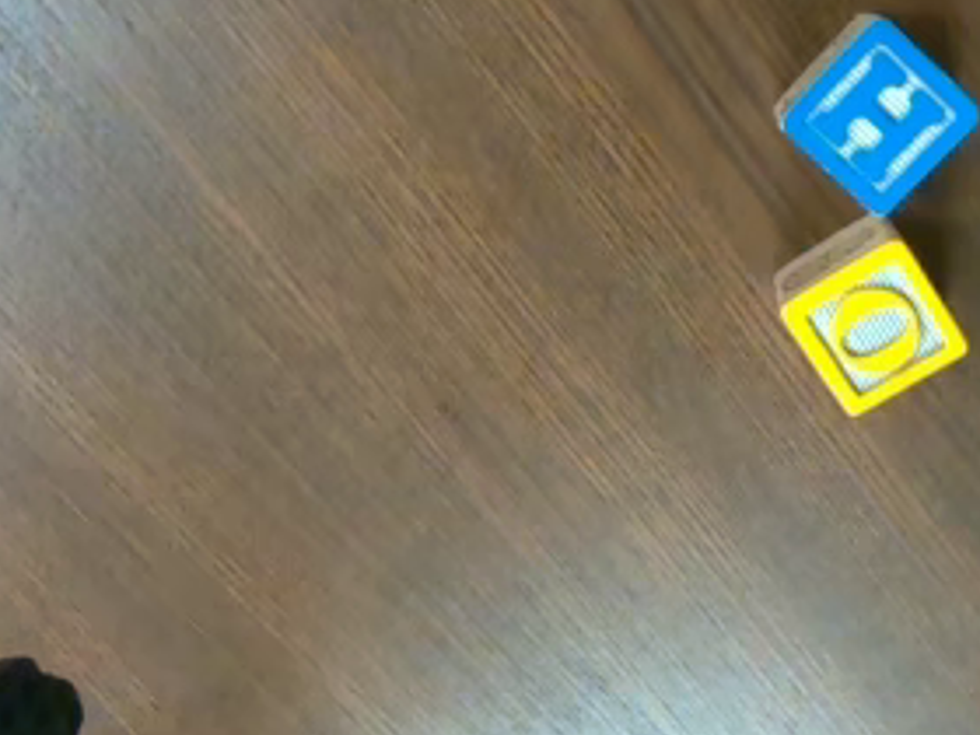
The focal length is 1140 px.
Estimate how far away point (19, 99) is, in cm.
28.0
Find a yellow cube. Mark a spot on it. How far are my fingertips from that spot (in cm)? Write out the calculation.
Where the fingertips would meet: at (624, 719), depth ≈ 9.5 cm
Yellow cube: at (862, 309), depth ≈ 24.5 cm
Forward = object depth - fingertip depth = 24.5 - 9.5 = 15.0 cm
Right of the fingertips ≈ 5.0 cm
Down from the fingertips ≈ -3.5 cm
Straight-line distance = sqrt(forward^2 + right^2 + down^2) = sqrt(15.0^2 + 5.0^2 + (-3.5)^2) = 16.2 cm
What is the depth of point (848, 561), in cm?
29.5
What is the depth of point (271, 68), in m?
0.27
